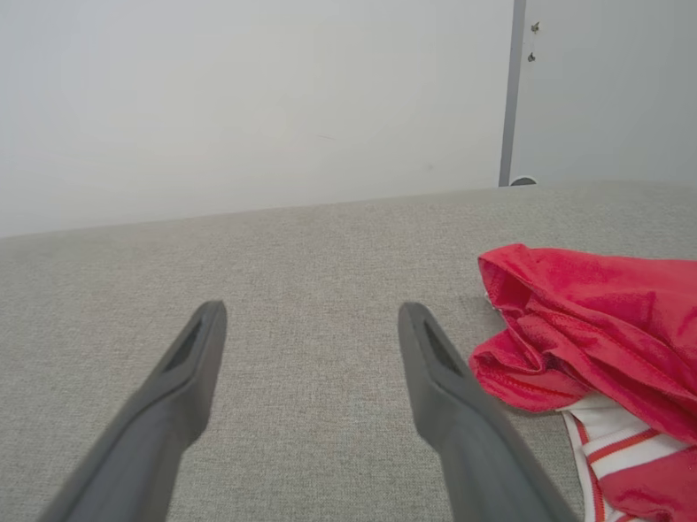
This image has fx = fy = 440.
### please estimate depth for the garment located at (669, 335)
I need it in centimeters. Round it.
About 21 cm.

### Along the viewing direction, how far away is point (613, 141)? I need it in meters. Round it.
About 0.70 m.

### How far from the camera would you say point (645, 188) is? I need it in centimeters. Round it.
About 46 cm.

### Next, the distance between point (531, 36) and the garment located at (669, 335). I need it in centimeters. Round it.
About 55 cm.

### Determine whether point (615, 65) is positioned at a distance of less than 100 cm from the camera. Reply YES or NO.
YES.

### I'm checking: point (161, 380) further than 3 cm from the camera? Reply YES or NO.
YES.

